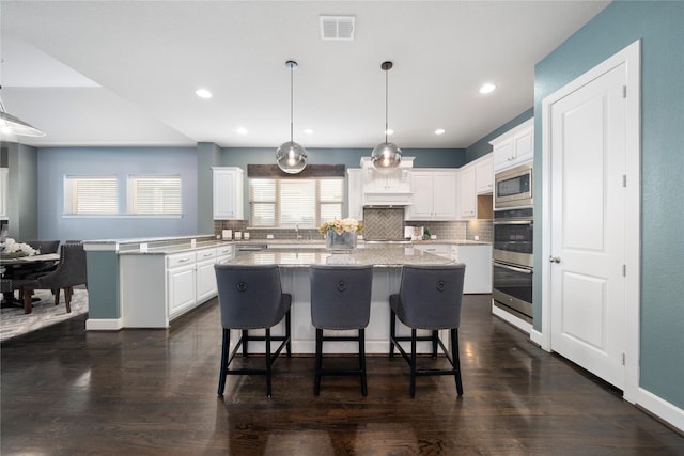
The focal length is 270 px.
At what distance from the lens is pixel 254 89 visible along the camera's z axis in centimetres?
331

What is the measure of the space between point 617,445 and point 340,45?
347 cm

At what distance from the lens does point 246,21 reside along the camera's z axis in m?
2.22

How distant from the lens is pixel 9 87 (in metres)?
4.15

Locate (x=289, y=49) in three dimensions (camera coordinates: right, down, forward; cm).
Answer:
(-51, -171, 256)

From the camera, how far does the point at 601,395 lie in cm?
197

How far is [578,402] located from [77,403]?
3.56 meters

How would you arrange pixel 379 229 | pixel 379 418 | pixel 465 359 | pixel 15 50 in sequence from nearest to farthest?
1. pixel 379 418
2. pixel 465 359
3. pixel 15 50
4. pixel 379 229

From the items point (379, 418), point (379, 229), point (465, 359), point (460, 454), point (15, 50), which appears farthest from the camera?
point (379, 229)

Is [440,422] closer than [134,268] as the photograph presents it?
Yes

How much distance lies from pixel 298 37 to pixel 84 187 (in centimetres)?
650

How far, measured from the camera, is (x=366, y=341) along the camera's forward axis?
2578 millimetres

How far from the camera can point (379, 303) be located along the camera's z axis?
101 inches

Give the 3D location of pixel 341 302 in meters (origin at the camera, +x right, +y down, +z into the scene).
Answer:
(0.00, 0.53, 1.91)

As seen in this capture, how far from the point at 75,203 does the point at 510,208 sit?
8.51 metres

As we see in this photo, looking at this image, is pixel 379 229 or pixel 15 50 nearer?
pixel 15 50

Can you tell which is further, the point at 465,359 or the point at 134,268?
the point at 134,268

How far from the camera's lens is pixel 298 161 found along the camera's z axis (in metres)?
2.83

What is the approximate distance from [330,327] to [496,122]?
4442mm

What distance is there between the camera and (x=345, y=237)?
2.73 meters

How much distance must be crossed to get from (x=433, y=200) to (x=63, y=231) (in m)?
8.08

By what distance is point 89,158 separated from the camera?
594 centimetres

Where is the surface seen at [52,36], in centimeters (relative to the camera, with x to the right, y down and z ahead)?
(-257, -170, 238)
